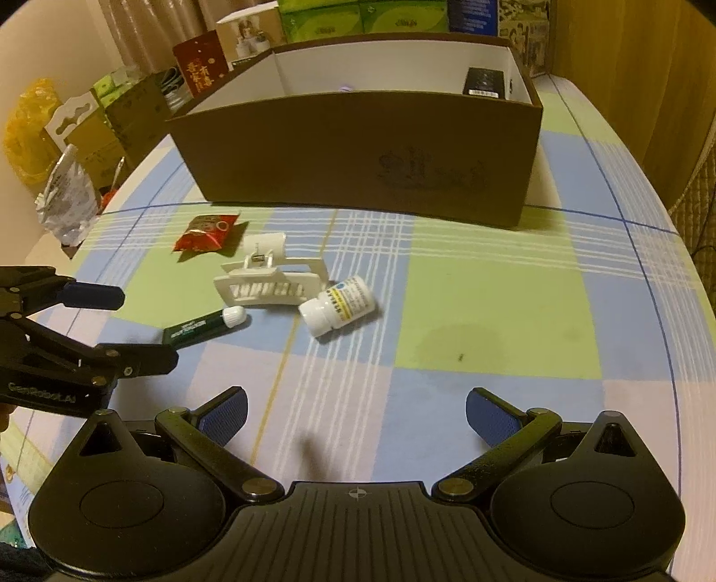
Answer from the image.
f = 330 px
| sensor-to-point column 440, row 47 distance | 31.9 cm |
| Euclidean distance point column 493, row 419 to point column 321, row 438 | 11.7 cm |
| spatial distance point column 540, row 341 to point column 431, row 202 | 14.4 cm |
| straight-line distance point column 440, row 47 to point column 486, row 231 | 27.1 cm |
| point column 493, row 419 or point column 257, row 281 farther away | Point column 257, row 281 |
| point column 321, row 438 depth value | 19.3 cm |
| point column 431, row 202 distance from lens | 27.0 cm |
